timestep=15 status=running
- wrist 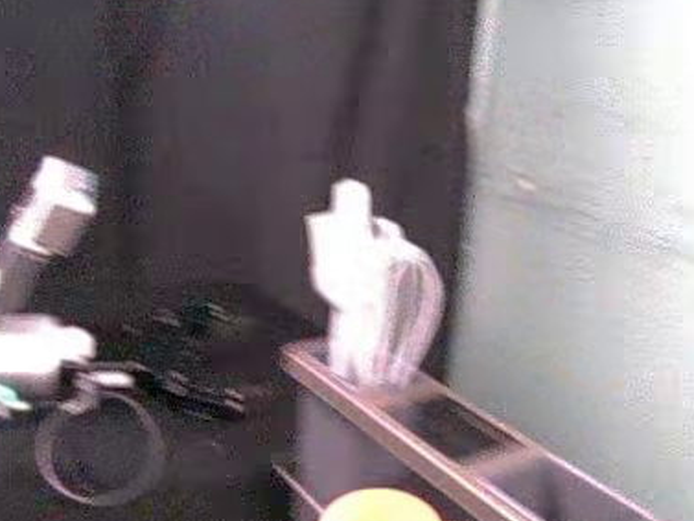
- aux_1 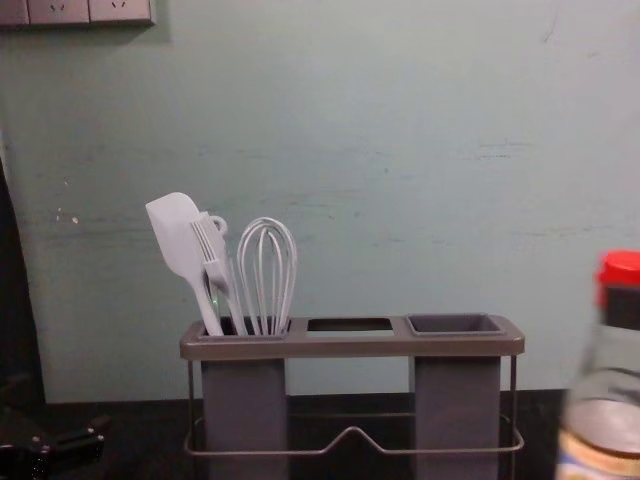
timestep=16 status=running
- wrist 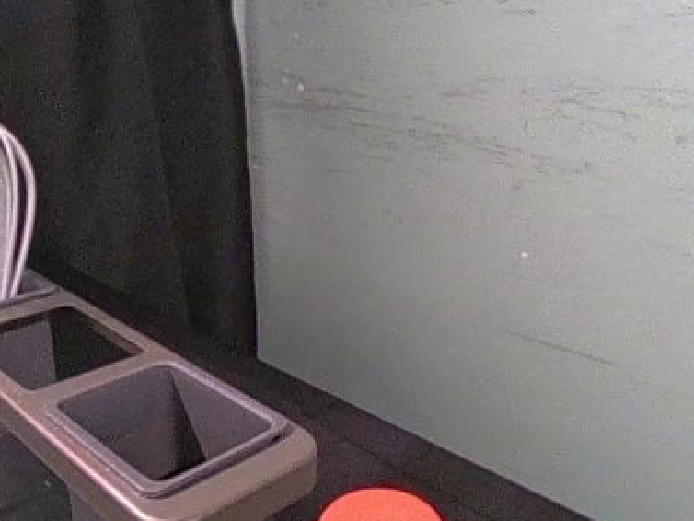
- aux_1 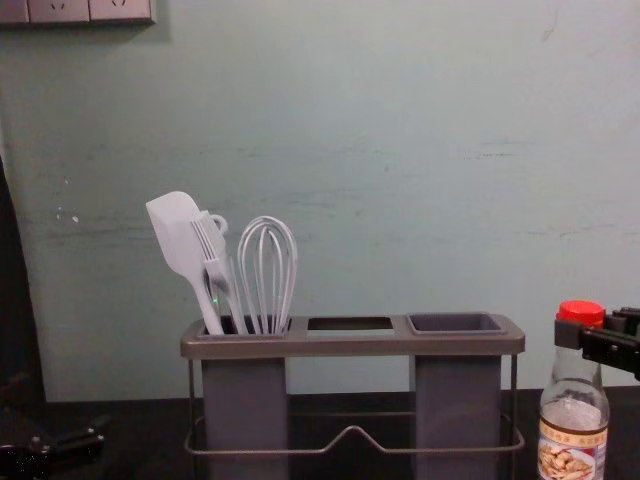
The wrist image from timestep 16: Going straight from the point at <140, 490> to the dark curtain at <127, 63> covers 803 millimeters.
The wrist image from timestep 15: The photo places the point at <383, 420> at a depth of 367 millimeters.
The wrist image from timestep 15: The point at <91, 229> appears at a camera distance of 891 millimeters.
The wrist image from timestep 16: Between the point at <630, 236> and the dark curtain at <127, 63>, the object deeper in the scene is the dark curtain at <127, 63>.
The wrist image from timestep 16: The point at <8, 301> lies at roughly 299 millimeters from the camera.
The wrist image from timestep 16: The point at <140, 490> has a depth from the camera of 190 millimeters.
